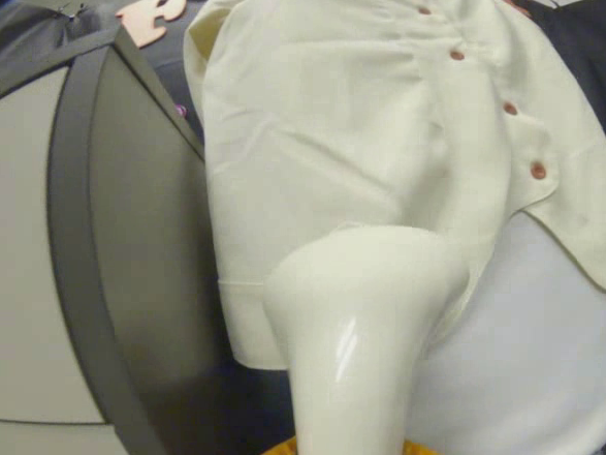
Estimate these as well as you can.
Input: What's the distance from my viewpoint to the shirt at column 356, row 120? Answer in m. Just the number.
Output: 0.244
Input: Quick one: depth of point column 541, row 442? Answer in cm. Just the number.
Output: 15.9
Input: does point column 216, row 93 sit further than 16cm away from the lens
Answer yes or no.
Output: Yes
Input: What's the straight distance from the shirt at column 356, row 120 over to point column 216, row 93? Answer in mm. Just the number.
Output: 122
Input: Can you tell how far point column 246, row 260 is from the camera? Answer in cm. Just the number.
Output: 21.7
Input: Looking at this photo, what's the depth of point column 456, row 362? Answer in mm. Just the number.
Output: 191
